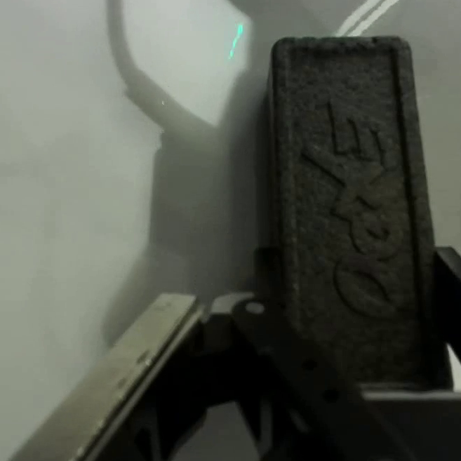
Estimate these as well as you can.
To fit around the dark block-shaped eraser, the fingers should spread 4.8 cm.
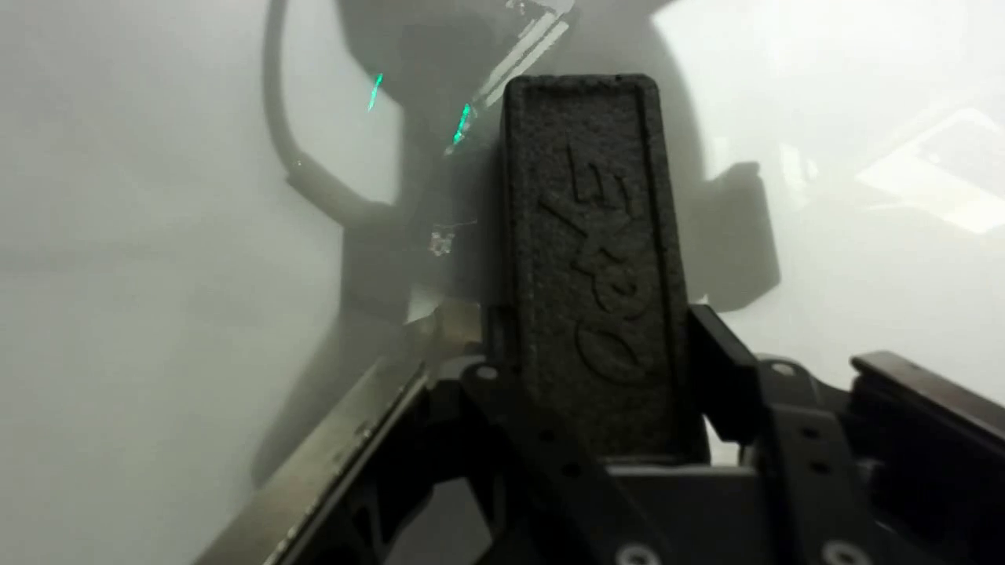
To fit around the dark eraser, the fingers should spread 4.7 cm.
